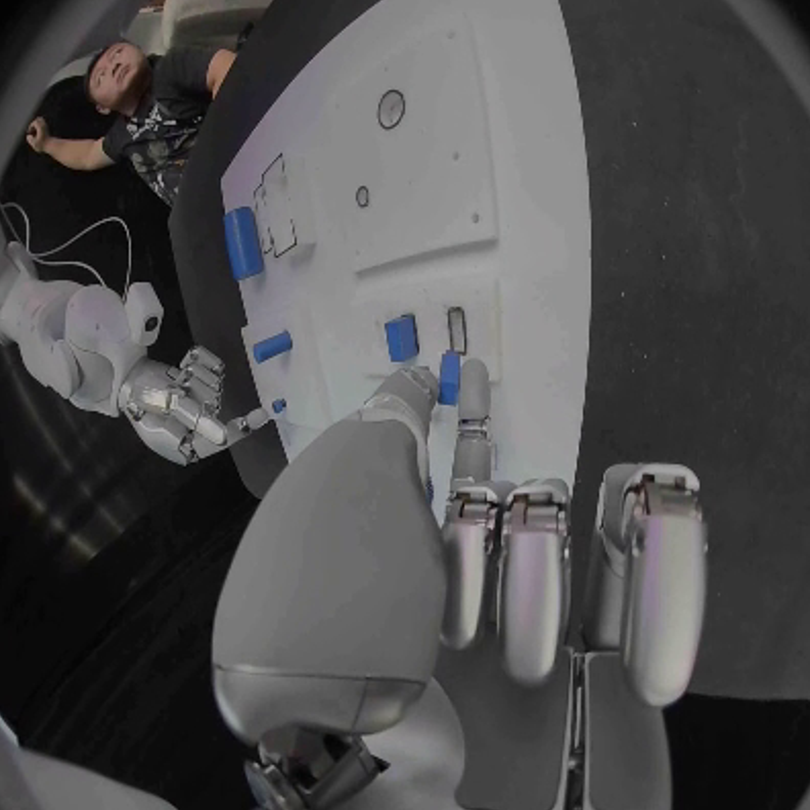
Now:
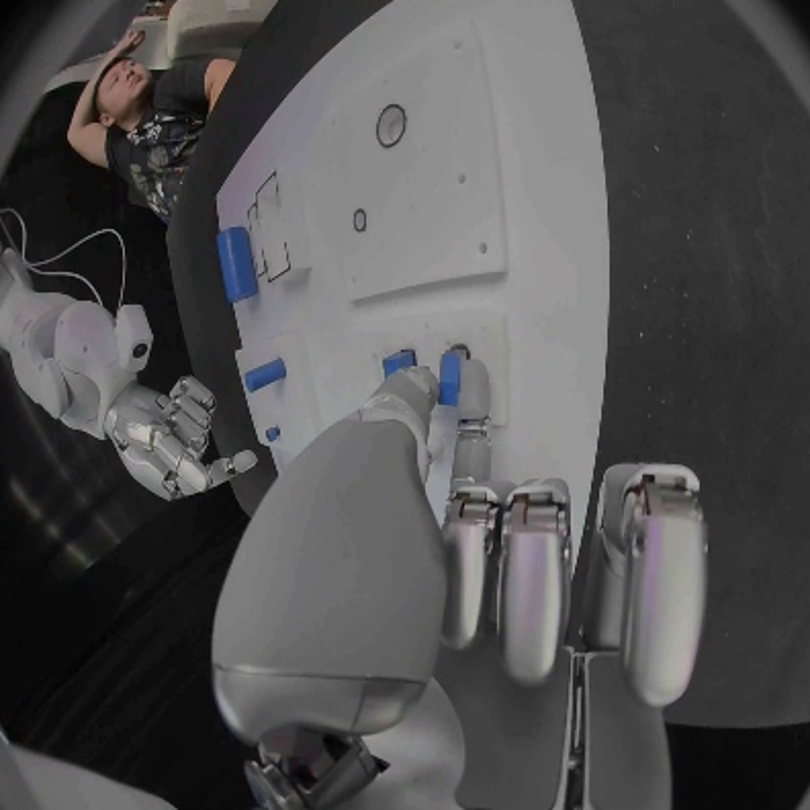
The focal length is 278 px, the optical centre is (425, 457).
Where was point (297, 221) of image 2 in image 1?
[303, 200]
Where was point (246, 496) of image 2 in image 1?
[250, 474]
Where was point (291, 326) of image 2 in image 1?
[297, 299]
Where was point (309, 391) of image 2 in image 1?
[315, 360]
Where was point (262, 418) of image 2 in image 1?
[269, 390]
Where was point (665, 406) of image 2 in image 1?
[648, 362]
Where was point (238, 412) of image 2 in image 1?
[244, 386]
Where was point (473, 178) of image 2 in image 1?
[466, 156]
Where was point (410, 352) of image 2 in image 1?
[410, 317]
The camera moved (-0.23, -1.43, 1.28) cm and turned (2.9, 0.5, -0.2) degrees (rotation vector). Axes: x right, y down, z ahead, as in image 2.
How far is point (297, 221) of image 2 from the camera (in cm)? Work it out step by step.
In image 1: (303, 200)
Lens distortion: too large to triangulate
Depth ≈ 17.6 cm
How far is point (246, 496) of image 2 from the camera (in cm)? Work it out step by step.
In image 1: (250, 474)
Lens distortion: too large to triangulate
Depth ≈ 53.7 cm
